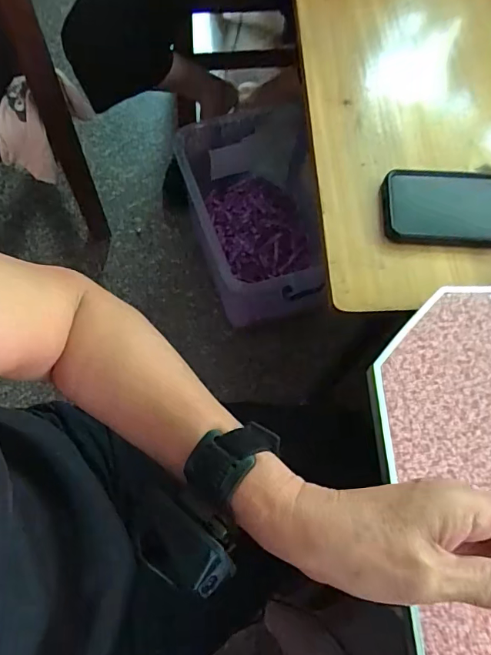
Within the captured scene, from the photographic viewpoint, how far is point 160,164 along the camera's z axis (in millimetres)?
1337

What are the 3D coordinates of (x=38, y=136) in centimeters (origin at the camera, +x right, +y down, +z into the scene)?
(-41.6, -37.2, 90.0)

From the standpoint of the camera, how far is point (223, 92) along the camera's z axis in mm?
1254

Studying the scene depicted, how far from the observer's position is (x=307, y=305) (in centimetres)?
112.2

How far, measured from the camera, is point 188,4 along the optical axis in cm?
101.3

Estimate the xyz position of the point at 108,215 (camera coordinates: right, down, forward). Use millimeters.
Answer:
(-404, -313, 1301)

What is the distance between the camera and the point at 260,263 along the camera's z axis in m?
1.143

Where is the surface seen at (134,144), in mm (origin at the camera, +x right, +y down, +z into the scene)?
(-340, -530, 1365)

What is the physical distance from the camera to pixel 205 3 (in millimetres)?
1035

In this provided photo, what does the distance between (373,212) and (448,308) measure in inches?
4.86

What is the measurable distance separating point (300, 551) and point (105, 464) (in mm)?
304

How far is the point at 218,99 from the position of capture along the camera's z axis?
127.2 centimetres

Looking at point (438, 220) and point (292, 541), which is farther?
point (438, 220)

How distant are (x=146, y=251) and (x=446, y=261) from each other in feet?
3.064

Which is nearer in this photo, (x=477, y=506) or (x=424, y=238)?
(x=477, y=506)

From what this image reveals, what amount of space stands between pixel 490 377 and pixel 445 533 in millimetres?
192

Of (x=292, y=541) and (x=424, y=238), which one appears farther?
(x=424, y=238)

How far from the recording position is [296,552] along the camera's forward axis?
232mm

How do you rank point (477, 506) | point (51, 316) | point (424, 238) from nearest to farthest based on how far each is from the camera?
1. point (477, 506)
2. point (51, 316)
3. point (424, 238)

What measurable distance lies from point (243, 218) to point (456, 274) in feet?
2.508

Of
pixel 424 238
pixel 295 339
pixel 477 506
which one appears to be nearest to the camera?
pixel 477 506

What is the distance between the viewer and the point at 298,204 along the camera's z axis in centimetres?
117.7

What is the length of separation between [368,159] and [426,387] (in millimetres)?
243
